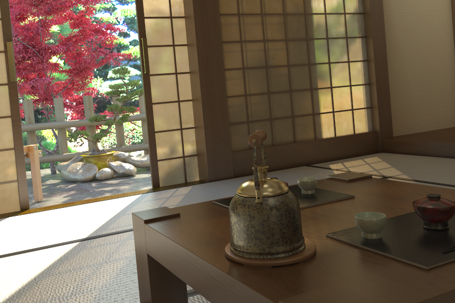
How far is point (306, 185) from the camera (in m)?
1.693
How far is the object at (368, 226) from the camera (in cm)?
116.8
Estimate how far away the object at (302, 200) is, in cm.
166.7
